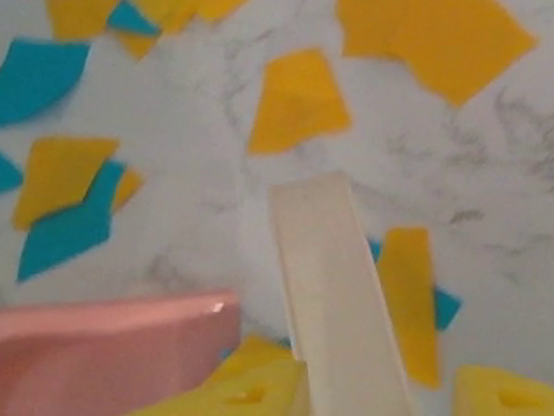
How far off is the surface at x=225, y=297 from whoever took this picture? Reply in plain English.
From the lens, the surface at x=225, y=297 is about 0.317m away.
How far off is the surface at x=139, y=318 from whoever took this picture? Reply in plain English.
From the lens, the surface at x=139, y=318 is about 0.319m away.
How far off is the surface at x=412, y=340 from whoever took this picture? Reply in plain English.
From the lens, the surface at x=412, y=340 is about 0.284m away.
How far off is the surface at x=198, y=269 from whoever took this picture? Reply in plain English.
From the lens, the surface at x=198, y=269 is about 0.328m away.
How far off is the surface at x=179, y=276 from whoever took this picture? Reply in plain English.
From the lens, the surface at x=179, y=276 is about 0.330m away.
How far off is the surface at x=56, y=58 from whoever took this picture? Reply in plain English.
From the lens, the surface at x=56, y=58 is about 0.405m away.
